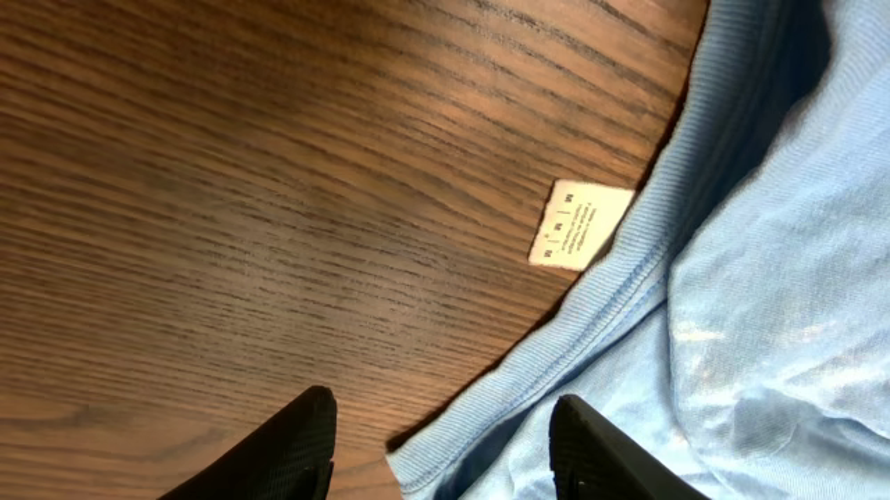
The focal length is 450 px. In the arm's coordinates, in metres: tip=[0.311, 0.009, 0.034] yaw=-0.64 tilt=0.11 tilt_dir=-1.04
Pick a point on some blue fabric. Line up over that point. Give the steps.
Blue fabric: pixel (715, 339)
Spot straight below the gripper: (428, 294)
Offset right in the image ≈ 0.098 m
Offset up in the image ≈ -0.024 m
Image right, in the arm's axes = (cos(yaw), sin(yaw)) = (cos(-0.64), sin(-0.64)) = (0.802, -0.597)
Image up, in the arm's axes = (-sin(yaw), cos(yaw)) = (0.597, 0.802)
Move = offset right × image right + offset up × image up = 0.098 × (0.802, -0.597) + (-0.024) × (0.597, 0.802) = (0.064, -0.078) m
Target = tip + move = (0.311, 0.009) + (0.064, -0.078) = (0.375, -0.069) m
Distance to move = √(0.064² + (-0.078)²) = 0.101 m
Lined up before moving (within 0.02 m)? 0.101 ≥ 0.02, so no
